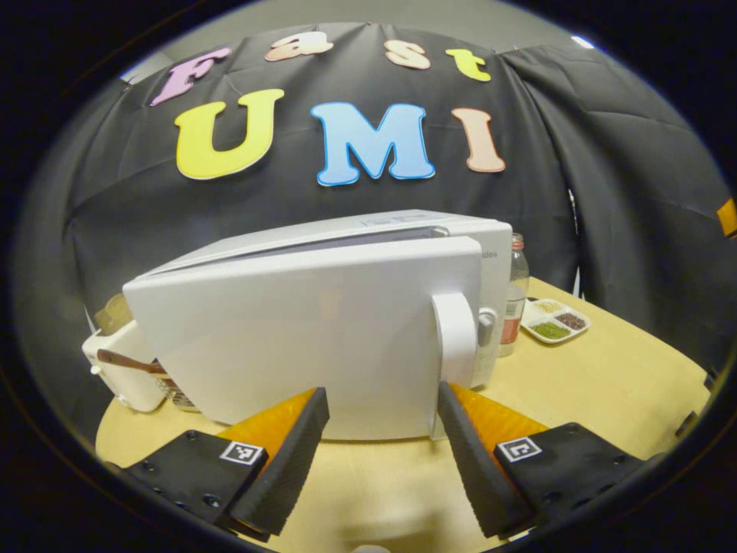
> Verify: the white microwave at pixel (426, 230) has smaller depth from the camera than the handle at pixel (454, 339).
no
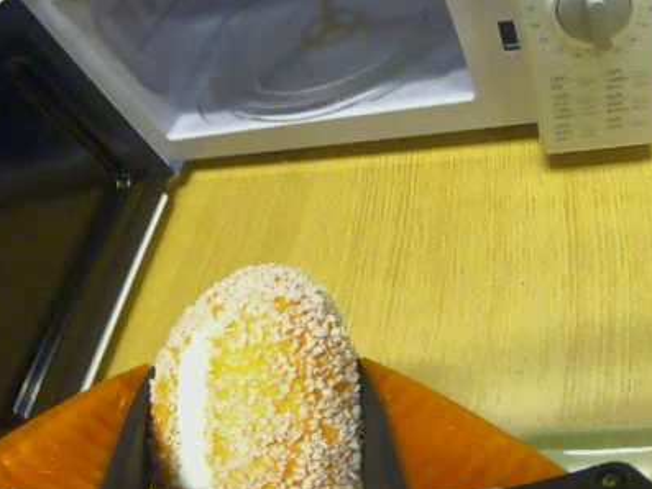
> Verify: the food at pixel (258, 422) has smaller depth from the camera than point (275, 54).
yes
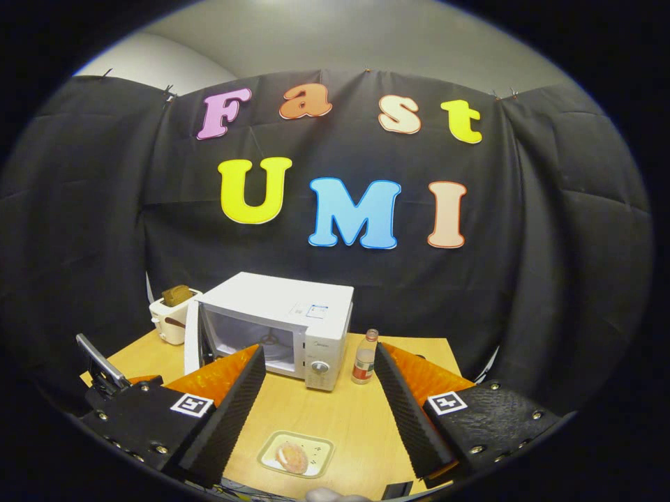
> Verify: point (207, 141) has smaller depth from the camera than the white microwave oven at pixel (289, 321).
no
